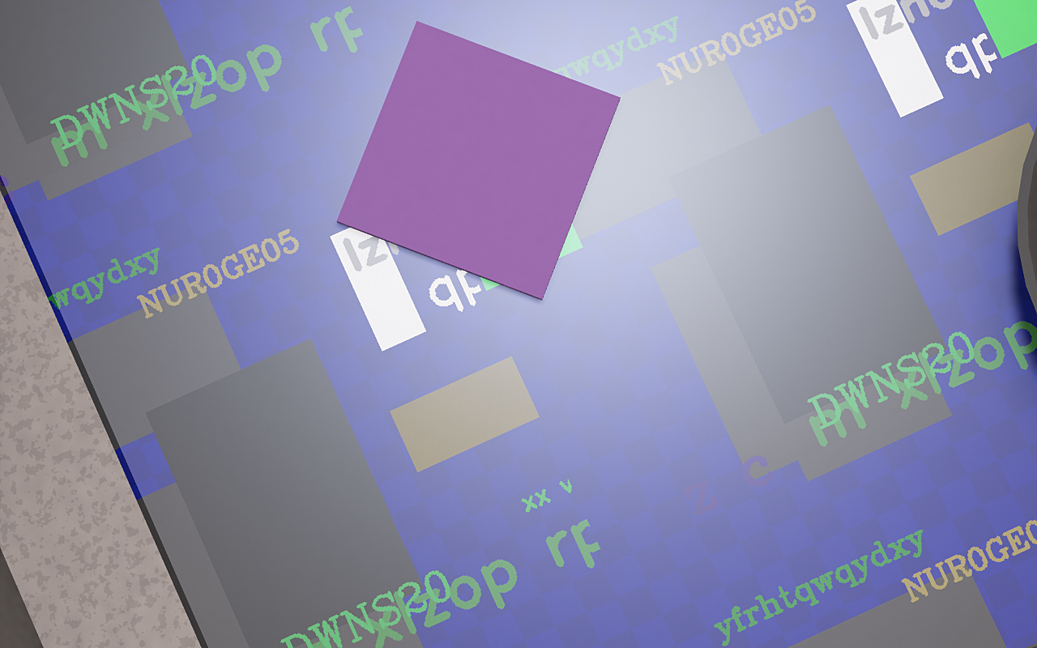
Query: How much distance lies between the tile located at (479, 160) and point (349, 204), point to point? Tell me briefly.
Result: 4.0 centimeters
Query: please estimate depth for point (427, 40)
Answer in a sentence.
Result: It's about 92.9 centimeters away.
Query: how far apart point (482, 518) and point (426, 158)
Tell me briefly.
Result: roughly 10.7 centimeters
